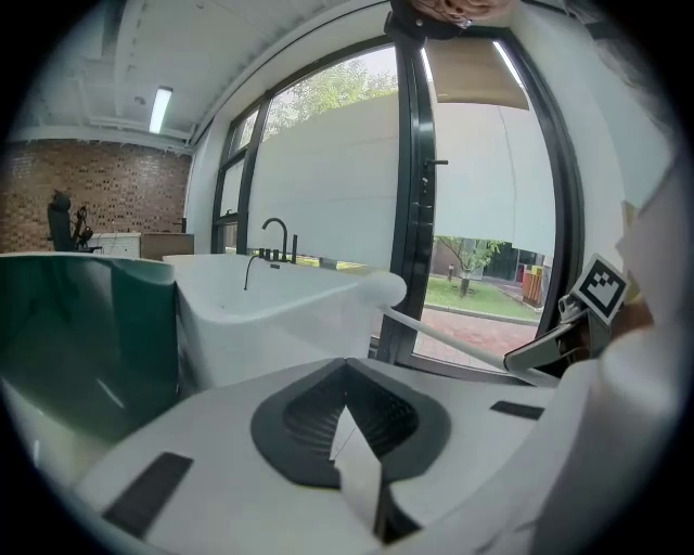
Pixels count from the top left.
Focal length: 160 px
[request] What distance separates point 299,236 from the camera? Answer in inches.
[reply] About 54.3 in from the camera.
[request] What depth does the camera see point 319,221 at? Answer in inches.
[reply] 49.7 in, roughly.
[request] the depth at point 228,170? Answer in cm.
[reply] Approximately 213.5 cm.
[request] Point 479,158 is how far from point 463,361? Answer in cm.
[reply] Just about 120.2 cm.
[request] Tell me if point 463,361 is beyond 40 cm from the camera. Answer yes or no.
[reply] Yes.
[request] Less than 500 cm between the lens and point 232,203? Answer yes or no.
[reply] Yes.
